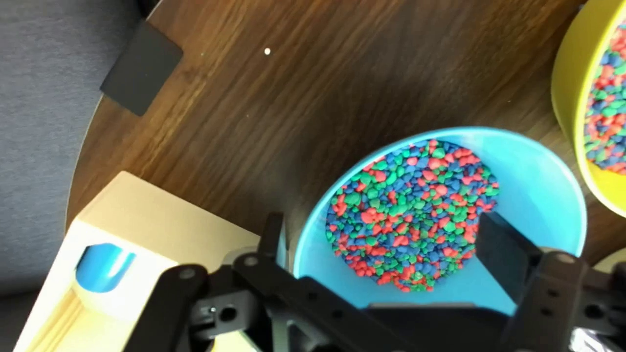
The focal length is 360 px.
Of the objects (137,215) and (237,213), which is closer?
(137,215)

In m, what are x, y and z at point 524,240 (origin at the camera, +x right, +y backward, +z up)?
(0.075, -0.130, -0.022)

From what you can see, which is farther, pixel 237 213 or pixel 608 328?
pixel 237 213

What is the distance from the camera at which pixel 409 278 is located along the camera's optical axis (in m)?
0.288

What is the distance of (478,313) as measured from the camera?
9.4cm

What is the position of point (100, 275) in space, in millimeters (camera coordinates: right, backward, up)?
(-146, -244, -66)

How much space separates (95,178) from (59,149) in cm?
76.6

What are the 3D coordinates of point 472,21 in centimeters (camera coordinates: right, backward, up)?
(9.4, -21.5, 9.4)

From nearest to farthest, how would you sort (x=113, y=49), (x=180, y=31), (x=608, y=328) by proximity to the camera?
(x=608, y=328), (x=180, y=31), (x=113, y=49)

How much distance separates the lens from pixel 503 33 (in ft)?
0.720

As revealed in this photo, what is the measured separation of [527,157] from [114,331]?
0.323 meters

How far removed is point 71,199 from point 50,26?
2.269 feet

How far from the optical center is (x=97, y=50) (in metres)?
0.763

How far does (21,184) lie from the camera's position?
0.886 m

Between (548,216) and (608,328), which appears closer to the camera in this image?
(608,328)

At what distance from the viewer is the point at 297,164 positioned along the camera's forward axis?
0.249 meters

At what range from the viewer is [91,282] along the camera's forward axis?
0.243 meters

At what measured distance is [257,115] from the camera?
23.2 centimetres

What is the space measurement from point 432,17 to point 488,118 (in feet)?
0.263

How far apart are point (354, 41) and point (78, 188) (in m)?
0.210

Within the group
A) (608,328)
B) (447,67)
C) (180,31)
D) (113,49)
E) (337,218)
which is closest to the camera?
(608,328)

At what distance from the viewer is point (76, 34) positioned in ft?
2.452

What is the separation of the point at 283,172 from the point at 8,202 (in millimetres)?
998
